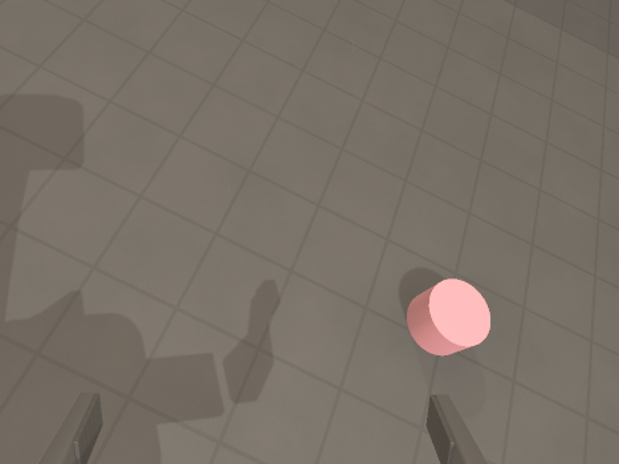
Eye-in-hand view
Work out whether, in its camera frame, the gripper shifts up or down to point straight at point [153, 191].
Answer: Up.
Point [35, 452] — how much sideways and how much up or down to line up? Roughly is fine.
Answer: 0.09 m left and 0.06 m down.
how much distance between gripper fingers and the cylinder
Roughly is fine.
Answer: Approx. 0.14 m.
